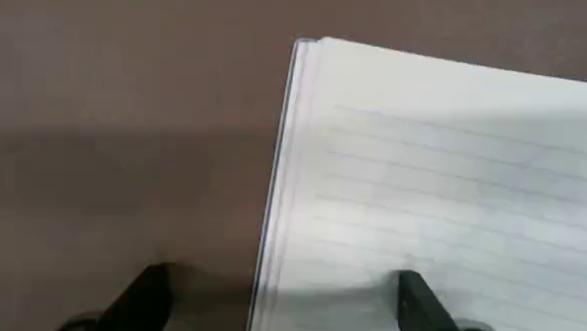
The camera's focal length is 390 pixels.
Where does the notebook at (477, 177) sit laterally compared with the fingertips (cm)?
Roughly 6.7cm right.
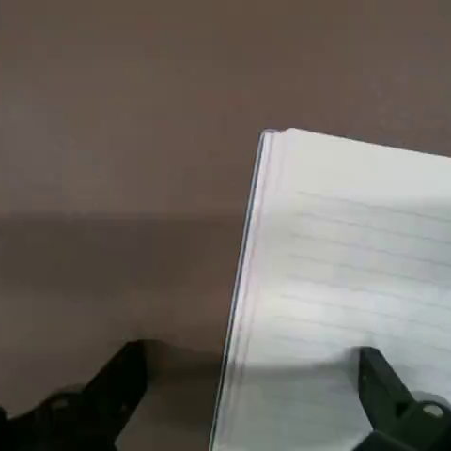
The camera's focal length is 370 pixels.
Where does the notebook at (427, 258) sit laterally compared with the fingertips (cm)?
Roughly 6.5cm right.
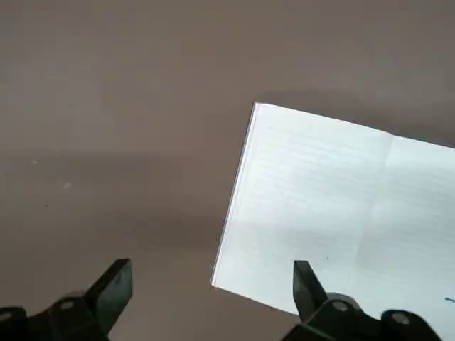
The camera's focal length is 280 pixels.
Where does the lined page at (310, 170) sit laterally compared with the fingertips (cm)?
Roughly 9.0cm right.
